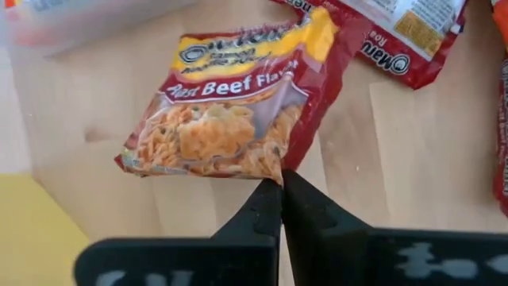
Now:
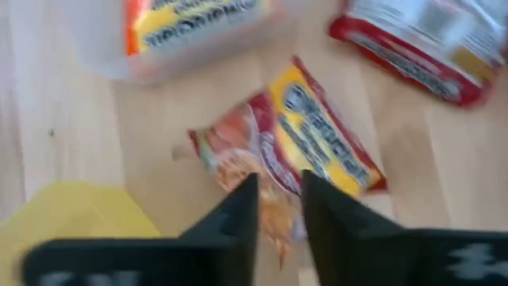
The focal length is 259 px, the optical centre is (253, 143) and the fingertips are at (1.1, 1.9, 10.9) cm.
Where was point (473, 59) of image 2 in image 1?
[424, 29]
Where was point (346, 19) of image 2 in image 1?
out of view
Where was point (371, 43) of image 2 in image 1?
[306, 4]
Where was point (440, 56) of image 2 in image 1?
[387, 25]
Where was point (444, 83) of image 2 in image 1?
[391, 57]
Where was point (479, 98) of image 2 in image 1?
[429, 74]
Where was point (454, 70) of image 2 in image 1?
[402, 41]
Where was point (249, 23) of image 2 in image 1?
out of view
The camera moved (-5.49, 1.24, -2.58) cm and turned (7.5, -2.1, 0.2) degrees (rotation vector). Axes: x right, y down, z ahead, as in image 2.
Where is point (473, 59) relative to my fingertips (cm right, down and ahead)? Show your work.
In image 1: (424, 29)
Lens distortion: small
Corrected for the turn = (424, 29) rotated by (-7.5, 2.1, -0.2) degrees = (429, 65)
Shift in x = 429 - 473 = -44 px
Pixels from centre = 429 - 253 = 176 px
Depth = (focal length * move right - pixels from centre * move ahead) / shift = (259 * (-5.49) - 176 * (-2.58)) / (-44) = (-1421.91 - (-454.08)) / (-44) = -967.83 / (-44) = 22.0 cm
Right of the camera ~ 19.0 cm
Down from the camera ~ -7.3 cm
Offset = (right, down, depth) - fingertips = (19.0, -7.3, 22.0) - (1.1, 1.9, 10.9) = (17.9, -9.2, 11.1) cm
Would the fingertips close on that exact spot? no
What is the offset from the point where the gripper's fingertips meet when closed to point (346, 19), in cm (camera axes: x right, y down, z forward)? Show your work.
In image 1: out of view, so can't triangulate
Estimated depth ~ 22.3 cm
Right of the camera ~ 8.1 cm
Down from the camera ~ -10.8 cm
Offset = (right, down, depth) - fingertips = (8.1, -10.8, 22.3) - (1.1, 1.9, 10.9) = (7.0, -12.7, 11.4) cm
Would the fingertips close on that exact spot? no
